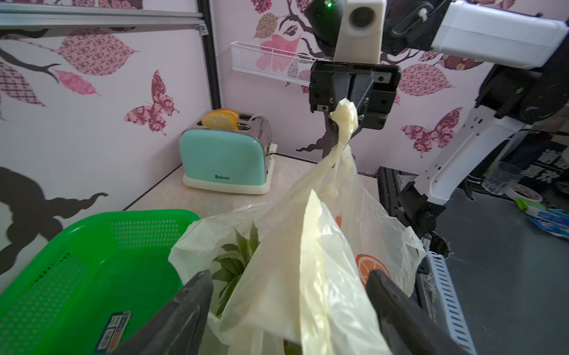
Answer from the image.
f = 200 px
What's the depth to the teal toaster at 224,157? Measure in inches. Maybe 22.1 in.
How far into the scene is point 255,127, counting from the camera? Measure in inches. I'd estimate 22.9 in.
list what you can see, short plastic bag, green basket, toaster, bread, robot arm, patterned wall
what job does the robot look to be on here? It looks to be handling a plastic bag of items, with one gripper holding the bag's top.
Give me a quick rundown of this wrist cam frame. A white plastic bag sits in the foreground with a robot arm's gripper at its top and another gripper's dark fingers at the bottom edge. A green basket is on the left, and a teal toaster with bread in it stands behind on the counter. The walls have a pink butterfly and leaf pattern.
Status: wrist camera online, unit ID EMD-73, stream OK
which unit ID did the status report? EMD-73
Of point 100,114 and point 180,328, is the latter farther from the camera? Nope.
